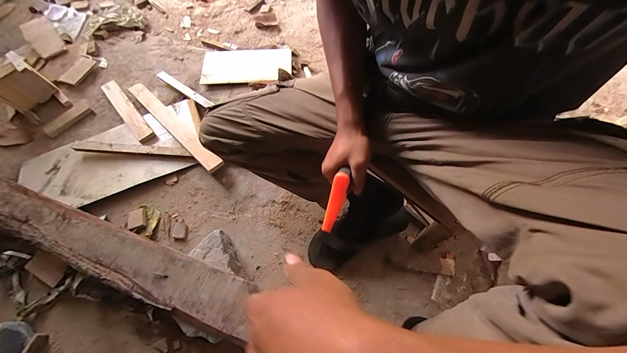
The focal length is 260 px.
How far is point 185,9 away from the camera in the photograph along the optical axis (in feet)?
4.196

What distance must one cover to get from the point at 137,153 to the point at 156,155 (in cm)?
6.2

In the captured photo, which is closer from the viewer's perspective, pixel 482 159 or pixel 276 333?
pixel 276 333

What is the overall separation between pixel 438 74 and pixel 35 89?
1296mm

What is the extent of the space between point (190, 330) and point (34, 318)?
1.390 ft

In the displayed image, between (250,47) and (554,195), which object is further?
(250,47)

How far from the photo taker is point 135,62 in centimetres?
107.9

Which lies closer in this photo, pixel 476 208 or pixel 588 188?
pixel 588 188

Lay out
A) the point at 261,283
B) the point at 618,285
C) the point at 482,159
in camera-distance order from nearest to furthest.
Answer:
the point at 618,285
the point at 482,159
the point at 261,283

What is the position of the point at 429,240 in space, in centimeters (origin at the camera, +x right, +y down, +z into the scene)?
(26.2, 14.6, 59.6)

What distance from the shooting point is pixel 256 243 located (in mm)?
713

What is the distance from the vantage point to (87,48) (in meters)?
1.102

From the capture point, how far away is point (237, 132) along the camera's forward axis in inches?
21.75

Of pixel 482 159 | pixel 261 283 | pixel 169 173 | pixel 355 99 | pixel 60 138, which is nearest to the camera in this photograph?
pixel 482 159

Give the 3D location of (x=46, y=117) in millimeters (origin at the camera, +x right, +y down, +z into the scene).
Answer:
(-951, -208, 939)

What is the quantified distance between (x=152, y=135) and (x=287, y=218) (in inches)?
20.89

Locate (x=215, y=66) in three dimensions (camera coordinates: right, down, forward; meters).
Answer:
(-0.380, -0.426, 1.023)

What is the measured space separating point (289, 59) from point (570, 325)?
3.550 ft

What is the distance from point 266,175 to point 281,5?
1.026 meters

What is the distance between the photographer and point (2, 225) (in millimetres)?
686

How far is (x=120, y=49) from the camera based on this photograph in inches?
43.60

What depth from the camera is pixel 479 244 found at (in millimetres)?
680

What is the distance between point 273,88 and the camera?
0.564 metres
